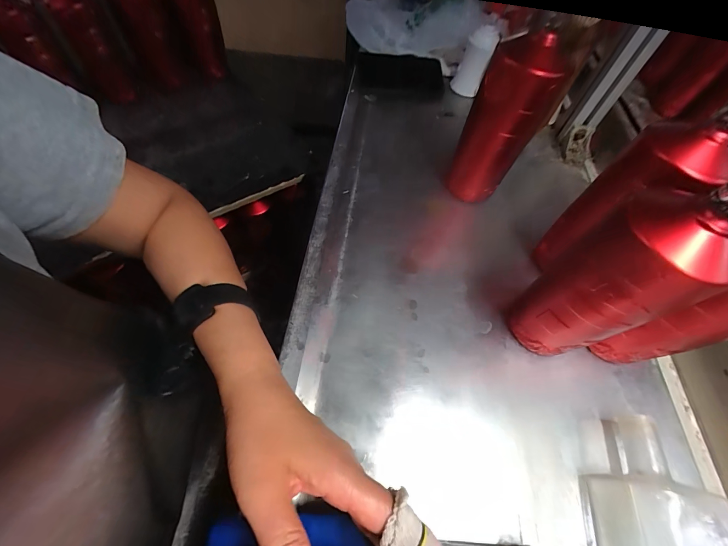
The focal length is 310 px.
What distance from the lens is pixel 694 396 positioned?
367 mm

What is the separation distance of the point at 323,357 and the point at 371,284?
10.4 centimetres

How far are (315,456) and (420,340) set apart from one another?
0.596 ft

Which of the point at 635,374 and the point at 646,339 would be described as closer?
the point at 646,339

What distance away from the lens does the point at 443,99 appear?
642mm

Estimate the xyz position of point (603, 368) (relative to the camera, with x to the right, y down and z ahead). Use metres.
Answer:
(0.269, 0.107, 0.352)

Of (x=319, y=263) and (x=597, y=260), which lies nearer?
(x=597, y=260)

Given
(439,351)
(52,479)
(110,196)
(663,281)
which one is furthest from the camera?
(439,351)

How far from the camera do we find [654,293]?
0.715ft

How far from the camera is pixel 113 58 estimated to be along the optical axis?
0.623 m

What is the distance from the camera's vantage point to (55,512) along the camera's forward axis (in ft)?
0.498

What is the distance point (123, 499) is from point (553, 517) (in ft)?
1.071

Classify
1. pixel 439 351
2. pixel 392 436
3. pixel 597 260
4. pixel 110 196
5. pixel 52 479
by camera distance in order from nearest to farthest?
1. pixel 52 479
2. pixel 110 196
3. pixel 597 260
4. pixel 392 436
5. pixel 439 351

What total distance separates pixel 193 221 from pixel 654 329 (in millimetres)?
442

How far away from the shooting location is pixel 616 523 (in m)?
0.251

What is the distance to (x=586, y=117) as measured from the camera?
0.544m

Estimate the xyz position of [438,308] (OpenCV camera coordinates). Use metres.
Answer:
(0.087, 0.042, 0.363)

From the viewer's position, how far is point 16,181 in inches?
7.14

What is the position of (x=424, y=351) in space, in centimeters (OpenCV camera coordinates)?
(6.5, 8.4, 33.6)

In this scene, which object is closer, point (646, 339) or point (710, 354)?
point (646, 339)

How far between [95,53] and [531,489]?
97.4 cm

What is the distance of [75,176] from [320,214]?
24.2cm

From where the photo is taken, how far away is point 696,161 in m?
0.275
